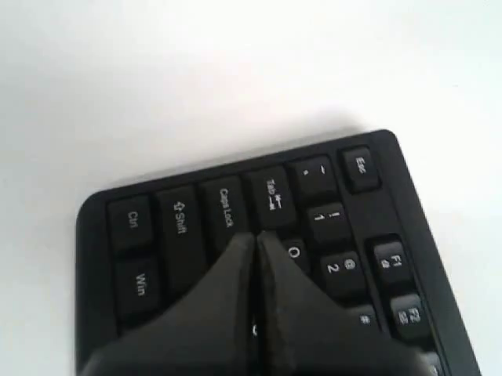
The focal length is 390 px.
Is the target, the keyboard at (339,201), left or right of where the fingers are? Right!
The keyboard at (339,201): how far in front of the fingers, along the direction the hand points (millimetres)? About 36 millimetres.
